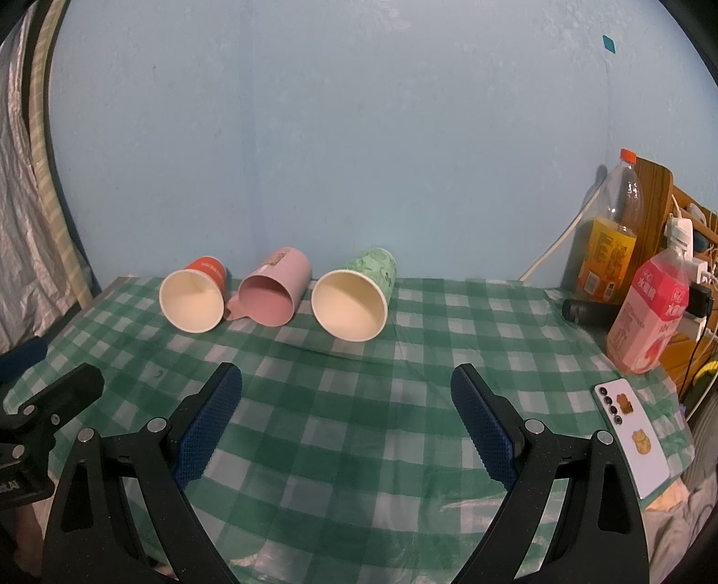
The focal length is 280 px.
(1) i need the depth for the green checked cloth at pixel (350, 429)
In mm, please. Digits only.
Solution: 226
(2) i need the depth for the red paper cup at pixel (194, 298)
In mm, please. Digits only.
Solution: 333
(3) i need the depth for the green paper cup at pixel (354, 301)
In mm, please. Digits only.
Solution: 367
(4) i need the depth for pixel (153, 360)
In mm, please. Digits only.
Solution: 272
(5) i need the depth for pixel (379, 513)
In mm, please. Digits only.
Solution: 160
